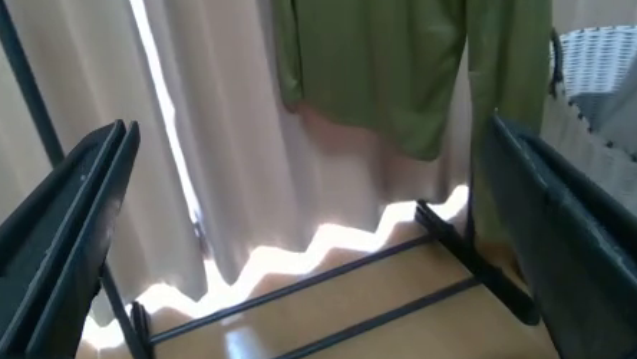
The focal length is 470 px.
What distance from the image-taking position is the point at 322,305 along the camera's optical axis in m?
1.048

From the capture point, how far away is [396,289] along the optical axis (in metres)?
1.081

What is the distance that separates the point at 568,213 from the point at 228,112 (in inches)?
33.34

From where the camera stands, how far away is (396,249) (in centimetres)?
116.8

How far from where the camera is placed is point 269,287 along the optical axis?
3.607ft

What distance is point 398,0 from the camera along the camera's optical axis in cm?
71.1

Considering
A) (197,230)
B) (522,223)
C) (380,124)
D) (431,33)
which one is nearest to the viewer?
(522,223)

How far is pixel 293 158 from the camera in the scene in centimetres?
103.8

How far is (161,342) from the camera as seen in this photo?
0.979 m

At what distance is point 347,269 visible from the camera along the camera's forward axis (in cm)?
112.3

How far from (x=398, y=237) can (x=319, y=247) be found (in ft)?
0.655

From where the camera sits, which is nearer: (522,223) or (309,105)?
(522,223)

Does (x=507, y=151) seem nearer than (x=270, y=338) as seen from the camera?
Yes

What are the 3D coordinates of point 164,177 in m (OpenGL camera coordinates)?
(-0.316, 0.004, -0.928)

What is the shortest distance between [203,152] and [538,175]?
0.841 metres

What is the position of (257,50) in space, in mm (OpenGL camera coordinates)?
(-121, 249, -891)

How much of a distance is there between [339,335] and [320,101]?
47.9cm

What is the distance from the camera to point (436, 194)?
123.7 centimetres

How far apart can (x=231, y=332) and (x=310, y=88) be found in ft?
1.755

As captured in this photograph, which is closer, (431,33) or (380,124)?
(431,33)

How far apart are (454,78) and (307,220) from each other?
552 mm

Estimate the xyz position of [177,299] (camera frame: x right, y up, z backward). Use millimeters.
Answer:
(-331, -278, -1076)

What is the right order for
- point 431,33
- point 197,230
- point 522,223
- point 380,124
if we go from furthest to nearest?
point 197,230
point 380,124
point 431,33
point 522,223
